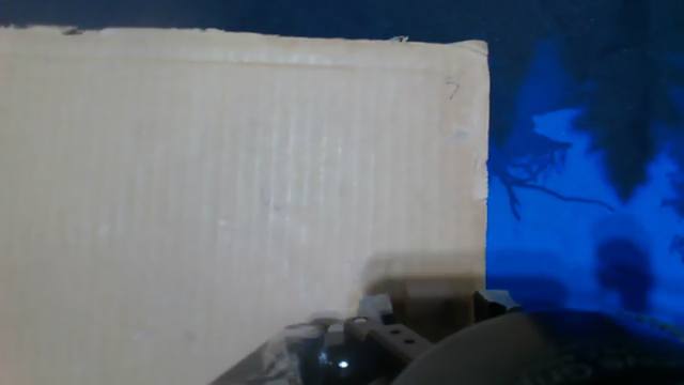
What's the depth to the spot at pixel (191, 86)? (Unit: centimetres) 23.0cm
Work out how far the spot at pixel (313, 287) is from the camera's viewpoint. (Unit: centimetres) 22.5cm
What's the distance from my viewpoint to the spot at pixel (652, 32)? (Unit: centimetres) 23.3cm
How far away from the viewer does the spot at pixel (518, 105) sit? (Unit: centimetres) 23.1cm
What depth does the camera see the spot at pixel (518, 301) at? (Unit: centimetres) 22.9cm
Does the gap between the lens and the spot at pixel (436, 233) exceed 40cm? nope
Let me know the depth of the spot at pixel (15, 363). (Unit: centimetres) 22.6cm
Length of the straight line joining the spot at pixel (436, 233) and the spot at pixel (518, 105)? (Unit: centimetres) 7.3cm
